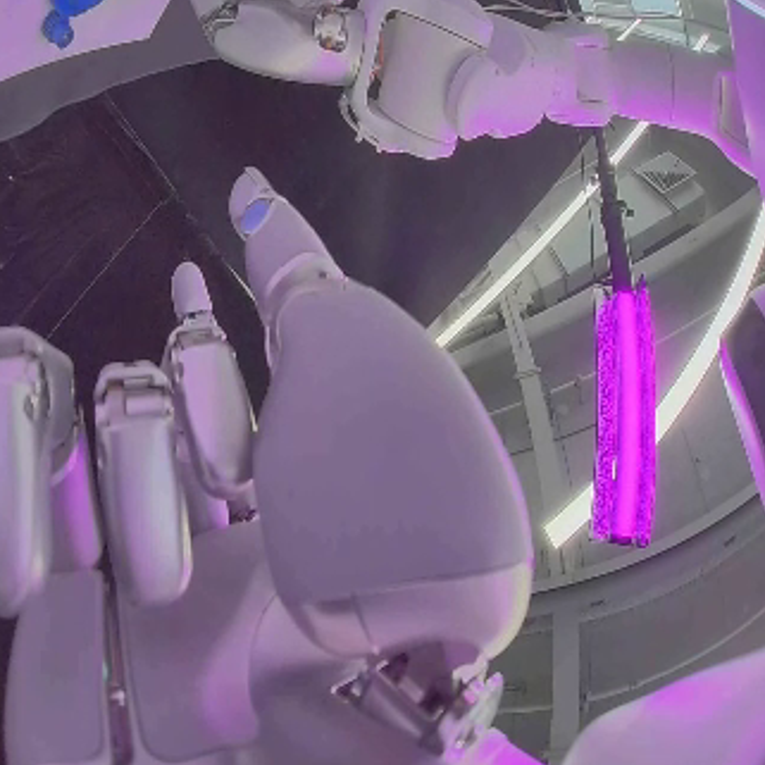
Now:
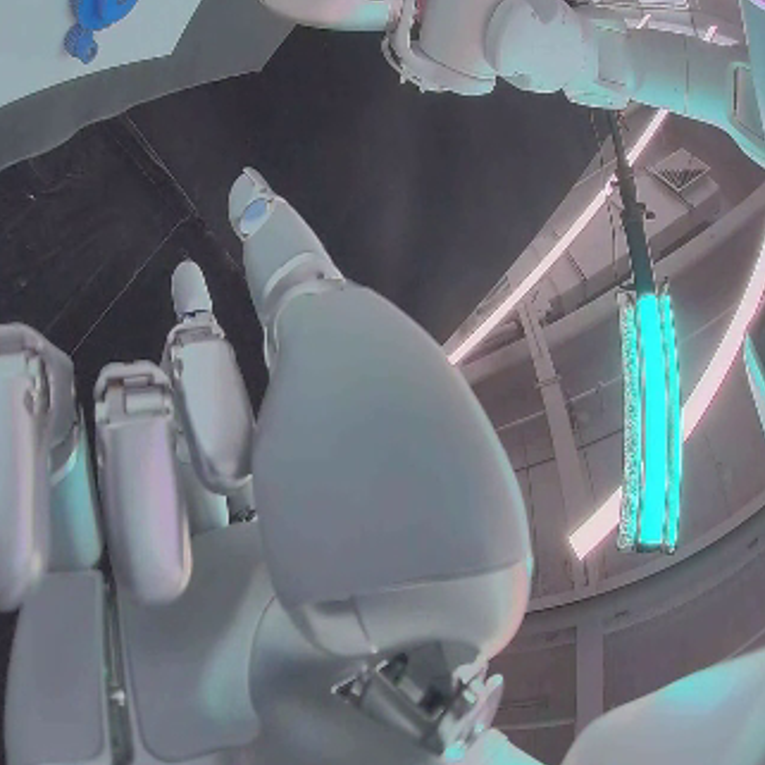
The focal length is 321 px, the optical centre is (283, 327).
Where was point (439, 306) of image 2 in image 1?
[421, 293]
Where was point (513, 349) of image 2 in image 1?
[494, 339]
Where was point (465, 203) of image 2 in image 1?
[446, 193]
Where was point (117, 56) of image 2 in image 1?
[94, 40]
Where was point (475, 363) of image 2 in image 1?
[457, 352]
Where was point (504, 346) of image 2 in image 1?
[485, 337]
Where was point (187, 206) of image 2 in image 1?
[167, 188]
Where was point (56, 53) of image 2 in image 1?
[33, 38]
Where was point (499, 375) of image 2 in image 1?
[480, 365]
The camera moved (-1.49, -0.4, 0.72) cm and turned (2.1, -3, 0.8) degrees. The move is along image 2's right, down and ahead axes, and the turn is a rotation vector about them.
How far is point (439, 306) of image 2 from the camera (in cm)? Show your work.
Match in image 1: (421, 293)
Lens distortion: too large to triangulate
Depth ≈ 127.9 cm
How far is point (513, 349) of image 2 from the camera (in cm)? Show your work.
Match in image 1: (494, 339)
Lens distortion: too large to triangulate
Depth ≈ 257.3 cm
